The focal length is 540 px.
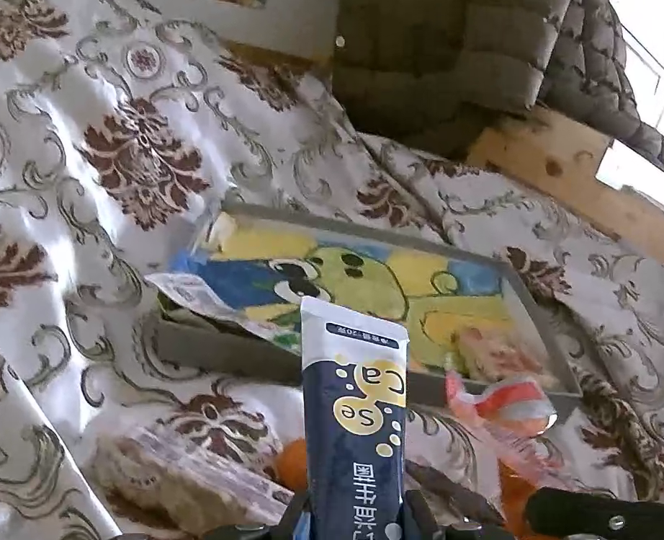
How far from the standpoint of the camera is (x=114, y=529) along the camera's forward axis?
8.26 inches

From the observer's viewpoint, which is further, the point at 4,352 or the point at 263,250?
the point at 263,250

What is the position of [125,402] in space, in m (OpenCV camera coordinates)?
(-0.140, 0.085, 0.337)

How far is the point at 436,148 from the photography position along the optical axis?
0.942m

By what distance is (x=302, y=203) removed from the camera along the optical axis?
0.707m

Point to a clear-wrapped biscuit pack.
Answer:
[187,484]

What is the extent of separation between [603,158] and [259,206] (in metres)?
0.521

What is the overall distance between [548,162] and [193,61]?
556 millimetres

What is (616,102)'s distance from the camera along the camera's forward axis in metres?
0.948

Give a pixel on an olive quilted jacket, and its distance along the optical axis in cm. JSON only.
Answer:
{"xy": [461, 1], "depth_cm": 85.5}

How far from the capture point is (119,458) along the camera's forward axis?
0.249 m

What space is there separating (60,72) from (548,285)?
65.1 cm

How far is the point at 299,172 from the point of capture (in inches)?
28.90

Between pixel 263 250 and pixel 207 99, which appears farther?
pixel 207 99

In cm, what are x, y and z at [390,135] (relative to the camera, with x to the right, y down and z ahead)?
(10.5, -25.1, 97.9)

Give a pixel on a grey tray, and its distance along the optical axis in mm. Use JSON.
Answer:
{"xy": [223, 350], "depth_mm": 388}

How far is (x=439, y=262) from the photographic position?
0.643m

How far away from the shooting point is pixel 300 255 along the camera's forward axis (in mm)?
594

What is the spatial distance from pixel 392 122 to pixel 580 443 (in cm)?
69.3

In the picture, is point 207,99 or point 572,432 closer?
point 572,432
